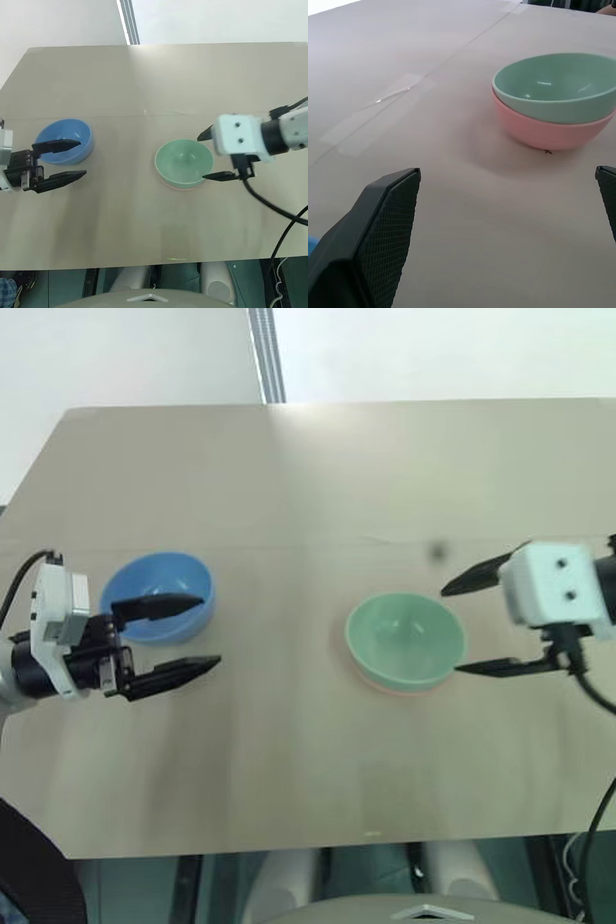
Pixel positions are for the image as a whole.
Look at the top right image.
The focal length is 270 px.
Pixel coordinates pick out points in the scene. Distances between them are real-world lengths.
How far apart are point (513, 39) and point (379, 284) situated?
1.822 ft

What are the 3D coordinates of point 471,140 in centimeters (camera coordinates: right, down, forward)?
(1.1, -1.5, 30.5)

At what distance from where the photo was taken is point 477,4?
75.1 cm

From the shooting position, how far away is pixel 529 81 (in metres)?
0.325

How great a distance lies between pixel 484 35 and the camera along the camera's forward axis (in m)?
0.563

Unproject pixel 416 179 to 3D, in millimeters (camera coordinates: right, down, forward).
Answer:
(-16, 9, 99)

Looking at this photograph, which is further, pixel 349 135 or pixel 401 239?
pixel 349 135

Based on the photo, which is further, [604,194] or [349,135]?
[349,135]

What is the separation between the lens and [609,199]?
90mm

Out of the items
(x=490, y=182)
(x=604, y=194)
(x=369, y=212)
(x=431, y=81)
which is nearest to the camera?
(x=369, y=212)

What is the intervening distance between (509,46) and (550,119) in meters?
0.335

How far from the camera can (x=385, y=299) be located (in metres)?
0.071

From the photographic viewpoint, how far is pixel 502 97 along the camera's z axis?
247 mm

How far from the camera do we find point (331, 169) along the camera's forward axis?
286 millimetres

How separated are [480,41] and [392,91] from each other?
236 millimetres

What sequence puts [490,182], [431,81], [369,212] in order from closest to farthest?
[369,212] < [490,182] < [431,81]

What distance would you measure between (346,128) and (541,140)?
0.755 ft

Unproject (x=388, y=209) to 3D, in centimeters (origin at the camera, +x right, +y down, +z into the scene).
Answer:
(-1.9, 1.5, 7.3)

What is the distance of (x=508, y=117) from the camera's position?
0.257 metres

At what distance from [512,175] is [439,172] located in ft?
0.236

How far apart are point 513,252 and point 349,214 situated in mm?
159

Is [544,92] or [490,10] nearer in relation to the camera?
[544,92]

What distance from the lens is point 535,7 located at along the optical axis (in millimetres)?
727
